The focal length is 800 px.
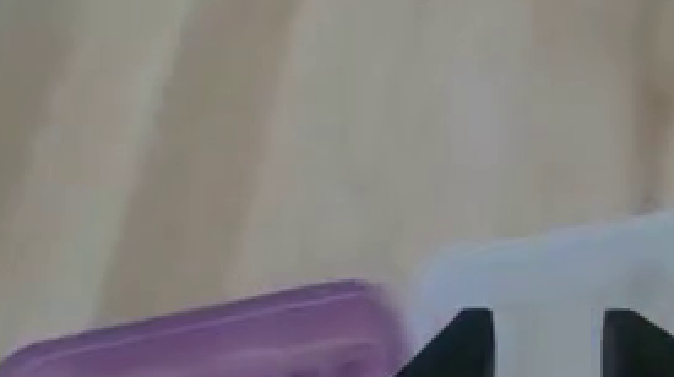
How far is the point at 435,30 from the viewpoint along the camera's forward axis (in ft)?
1.027

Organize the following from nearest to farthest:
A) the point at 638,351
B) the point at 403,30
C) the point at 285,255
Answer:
the point at 638,351 < the point at 285,255 < the point at 403,30

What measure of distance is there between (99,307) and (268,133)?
0.086 meters

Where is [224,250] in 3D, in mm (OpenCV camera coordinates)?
(-39, 22, 295)

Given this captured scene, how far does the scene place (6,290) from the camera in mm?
311

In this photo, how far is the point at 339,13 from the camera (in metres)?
0.328

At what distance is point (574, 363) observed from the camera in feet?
0.797

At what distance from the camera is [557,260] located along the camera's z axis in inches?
10.21

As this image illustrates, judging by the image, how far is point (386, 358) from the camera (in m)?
0.254

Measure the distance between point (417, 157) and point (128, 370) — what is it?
0.121 metres

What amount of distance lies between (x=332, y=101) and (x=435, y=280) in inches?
3.34

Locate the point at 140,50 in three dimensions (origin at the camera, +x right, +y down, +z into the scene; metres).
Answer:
(-0.078, -0.056, 0.344)

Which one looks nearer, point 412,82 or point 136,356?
point 136,356

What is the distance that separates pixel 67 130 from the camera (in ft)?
1.102

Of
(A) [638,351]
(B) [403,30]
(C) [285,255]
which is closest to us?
(A) [638,351]

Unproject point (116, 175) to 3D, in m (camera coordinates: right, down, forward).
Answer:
(-0.082, -0.005, 0.321)

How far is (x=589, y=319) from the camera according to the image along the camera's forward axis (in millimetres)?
248

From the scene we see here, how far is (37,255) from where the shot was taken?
0.314 metres

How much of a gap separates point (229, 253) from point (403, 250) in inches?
2.49

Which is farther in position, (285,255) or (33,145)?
(33,145)

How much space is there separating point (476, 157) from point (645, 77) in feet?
0.230

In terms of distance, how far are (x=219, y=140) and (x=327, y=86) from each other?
46 mm

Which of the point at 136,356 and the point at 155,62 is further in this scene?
the point at 155,62
